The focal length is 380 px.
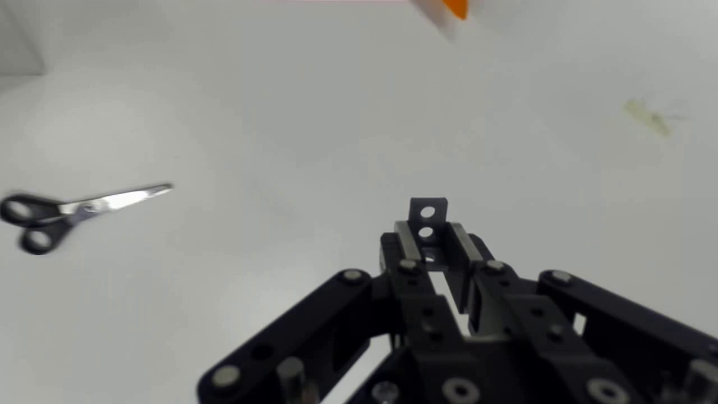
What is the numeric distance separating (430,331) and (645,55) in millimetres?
241

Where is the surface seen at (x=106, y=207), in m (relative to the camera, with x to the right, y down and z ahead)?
(-0.191, 0.005, 0.297)

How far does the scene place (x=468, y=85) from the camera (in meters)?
0.244

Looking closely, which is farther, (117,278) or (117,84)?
(117,278)

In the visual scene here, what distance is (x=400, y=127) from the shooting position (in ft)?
0.846

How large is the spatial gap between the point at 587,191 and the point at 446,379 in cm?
24.3

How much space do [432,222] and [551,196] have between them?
0.148 metres

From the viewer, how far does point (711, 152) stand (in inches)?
9.75

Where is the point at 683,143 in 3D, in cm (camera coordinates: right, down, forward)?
(21.2, -3.7, 24.7)

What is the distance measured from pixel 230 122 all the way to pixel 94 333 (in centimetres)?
24.7

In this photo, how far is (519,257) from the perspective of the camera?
287 mm

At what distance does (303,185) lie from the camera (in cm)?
28.0

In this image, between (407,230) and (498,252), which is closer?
(407,230)

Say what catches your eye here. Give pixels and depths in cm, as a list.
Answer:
- black holed bracket (436, 222): 16.4 cm
- white table (281, 140): 26.8 cm

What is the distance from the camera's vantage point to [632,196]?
0.263 metres

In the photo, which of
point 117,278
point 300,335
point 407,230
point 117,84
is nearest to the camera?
point 300,335

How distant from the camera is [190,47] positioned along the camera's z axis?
24.9 centimetres

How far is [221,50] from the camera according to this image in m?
0.248
